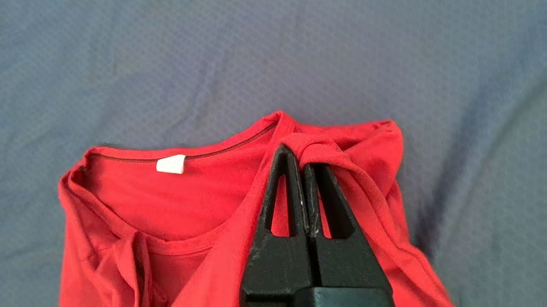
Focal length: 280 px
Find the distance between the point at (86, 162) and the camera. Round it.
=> The point at (86, 162) sits about 11 inches away.
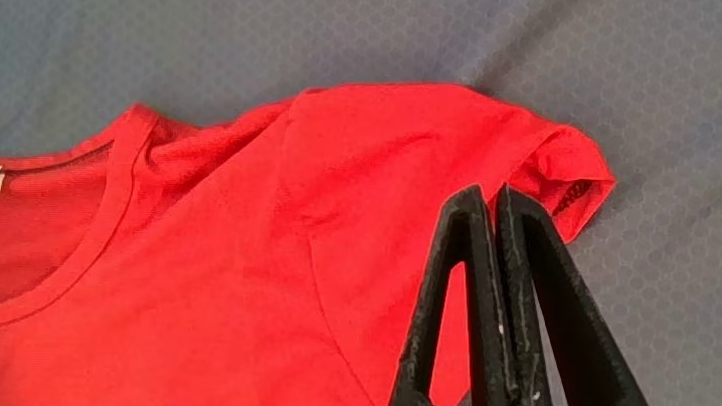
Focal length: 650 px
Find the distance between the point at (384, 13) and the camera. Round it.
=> The point at (384, 13) sits about 14 inches away.
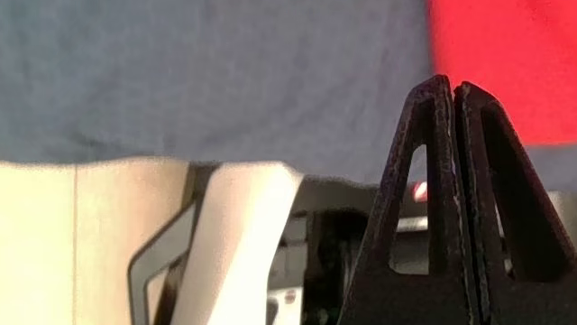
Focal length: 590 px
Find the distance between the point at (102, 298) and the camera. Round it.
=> The point at (102, 298) sits about 36 inches away.
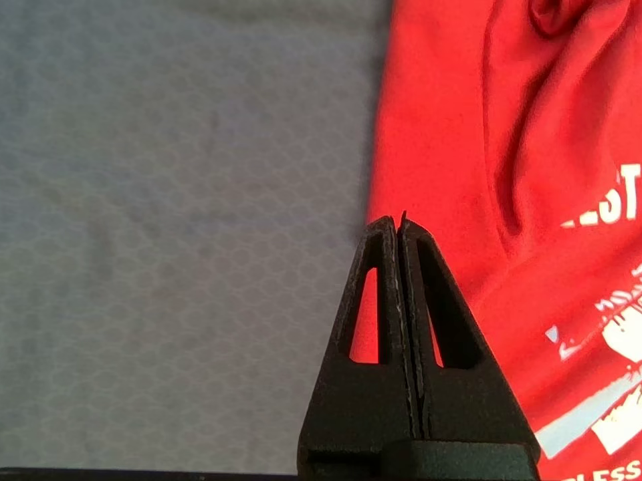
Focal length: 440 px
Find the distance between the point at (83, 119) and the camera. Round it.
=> The point at (83, 119) sits about 6 inches away.
